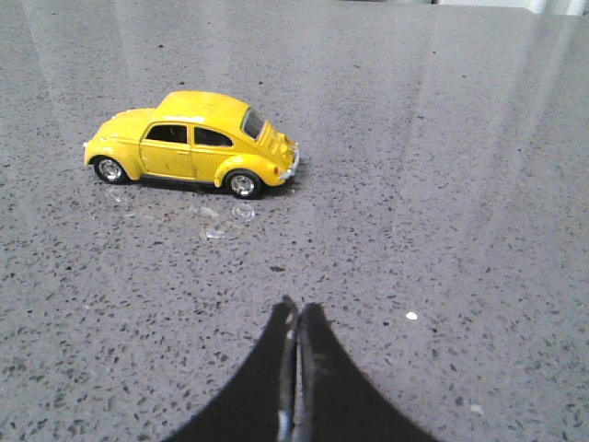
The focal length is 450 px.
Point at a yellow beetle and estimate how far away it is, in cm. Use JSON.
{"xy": [201, 137], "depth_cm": 22.0}
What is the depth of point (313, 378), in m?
0.080
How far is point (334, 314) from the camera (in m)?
0.174
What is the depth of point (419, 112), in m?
0.323
